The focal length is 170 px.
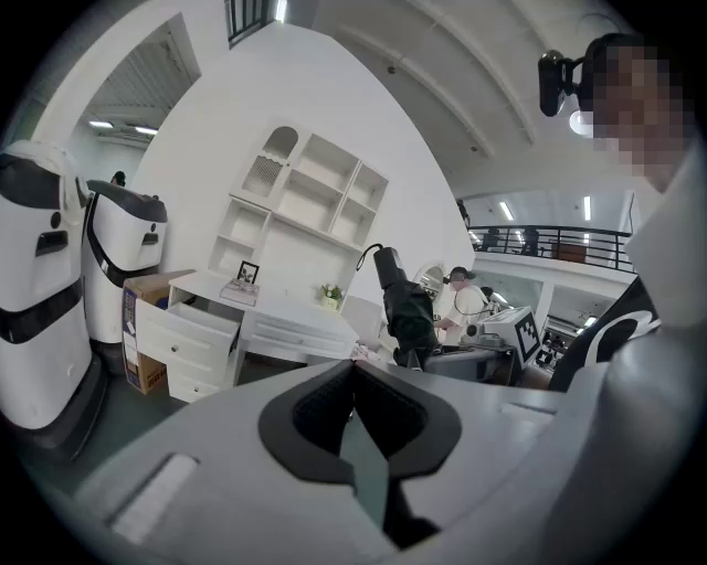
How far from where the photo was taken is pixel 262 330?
2.439 ft

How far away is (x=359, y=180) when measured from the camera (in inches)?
54.37

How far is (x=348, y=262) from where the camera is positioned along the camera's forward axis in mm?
1423

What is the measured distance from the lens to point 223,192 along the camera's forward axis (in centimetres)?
100.6

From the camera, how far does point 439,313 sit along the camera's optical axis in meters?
2.110

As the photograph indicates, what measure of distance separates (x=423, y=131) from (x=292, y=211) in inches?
199.31

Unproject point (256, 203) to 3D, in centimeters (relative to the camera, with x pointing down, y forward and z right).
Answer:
(-49.2, 92.0, -61.8)

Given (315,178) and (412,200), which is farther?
(412,200)

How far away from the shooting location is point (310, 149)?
3.722ft

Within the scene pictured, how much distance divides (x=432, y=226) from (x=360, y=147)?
1.200 m

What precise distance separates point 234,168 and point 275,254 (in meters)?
0.788

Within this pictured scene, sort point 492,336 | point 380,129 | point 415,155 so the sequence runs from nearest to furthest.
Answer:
point 492,336
point 380,129
point 415,155

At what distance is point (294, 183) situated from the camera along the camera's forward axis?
1200mm

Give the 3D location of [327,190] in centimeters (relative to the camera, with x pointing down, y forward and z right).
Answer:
(-68.7, 116.6, -20.0)

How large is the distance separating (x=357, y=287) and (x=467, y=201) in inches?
225.48

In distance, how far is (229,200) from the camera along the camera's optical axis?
859 millimetres

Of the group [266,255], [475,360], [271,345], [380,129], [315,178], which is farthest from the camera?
[380,129]

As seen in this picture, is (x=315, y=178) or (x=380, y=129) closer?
(x=315, y=178)

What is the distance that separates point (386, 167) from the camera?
1.486 m

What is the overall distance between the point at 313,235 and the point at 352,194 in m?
0.530

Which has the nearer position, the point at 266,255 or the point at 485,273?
the point at 266,255

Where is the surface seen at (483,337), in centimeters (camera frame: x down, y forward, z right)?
(7.7, 18.6, 17.5)

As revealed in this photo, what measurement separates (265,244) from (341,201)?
26.73 inches
